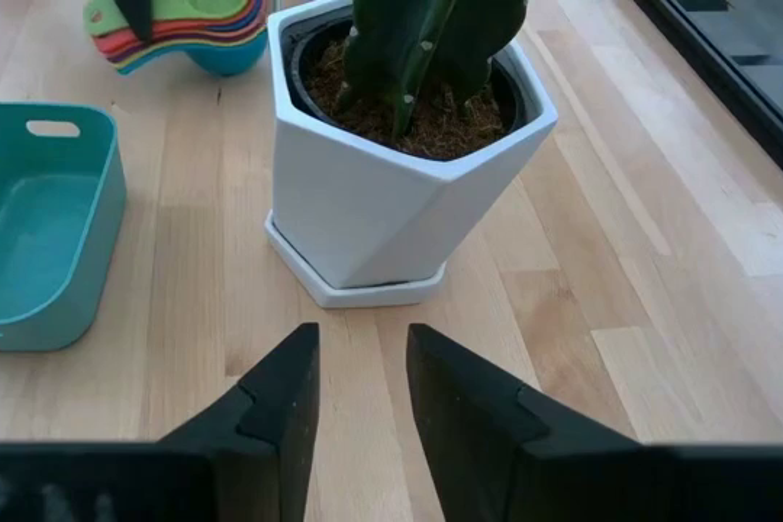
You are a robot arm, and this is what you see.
- Looking down from my wrist, is the cactus off to my left?
- no
- How far must the fingertips go to be at the basket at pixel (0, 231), in centimeters?
- around 30.9 cm
- wrist view, how much up or down to line the jaws with the cactus, in centimeters?
- up: 6.6 cm
